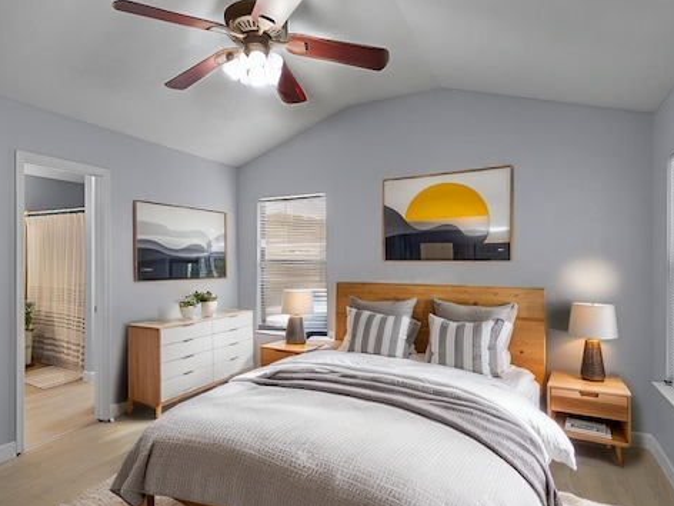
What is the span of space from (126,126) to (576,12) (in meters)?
3.21

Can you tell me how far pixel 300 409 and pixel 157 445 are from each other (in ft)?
2.28

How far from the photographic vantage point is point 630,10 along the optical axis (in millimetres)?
2185

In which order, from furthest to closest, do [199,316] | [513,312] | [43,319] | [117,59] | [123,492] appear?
[43,319], [199,316], [513,312], [117,59], [123,492]

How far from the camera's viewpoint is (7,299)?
9.32 ft

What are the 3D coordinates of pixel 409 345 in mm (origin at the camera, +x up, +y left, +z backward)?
(-737, -560, -3613)

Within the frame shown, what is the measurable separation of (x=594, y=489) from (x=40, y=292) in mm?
5776

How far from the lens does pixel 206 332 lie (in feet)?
13.4

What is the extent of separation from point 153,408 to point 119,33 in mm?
2858

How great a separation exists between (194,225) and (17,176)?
1.73 m

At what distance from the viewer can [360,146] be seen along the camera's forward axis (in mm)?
4390

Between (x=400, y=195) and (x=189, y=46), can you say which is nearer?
(x=189, y=46)

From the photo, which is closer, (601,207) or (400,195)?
(601,207)

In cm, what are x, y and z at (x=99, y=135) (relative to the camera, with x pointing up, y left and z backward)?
(97, 195, -353)

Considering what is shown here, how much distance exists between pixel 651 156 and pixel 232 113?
3202 millimetres

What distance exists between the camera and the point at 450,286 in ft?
12.6

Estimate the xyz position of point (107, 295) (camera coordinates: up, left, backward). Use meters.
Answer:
(-0.36, 1.94, -3.60)

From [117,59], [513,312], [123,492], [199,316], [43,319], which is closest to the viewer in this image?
[123,492]

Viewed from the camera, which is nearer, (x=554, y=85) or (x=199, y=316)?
(x=554, y=85)

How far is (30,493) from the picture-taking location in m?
2.40

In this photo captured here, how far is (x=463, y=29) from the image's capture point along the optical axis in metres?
2.77

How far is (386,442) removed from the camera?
1814 mm

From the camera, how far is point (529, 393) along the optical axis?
2.94m
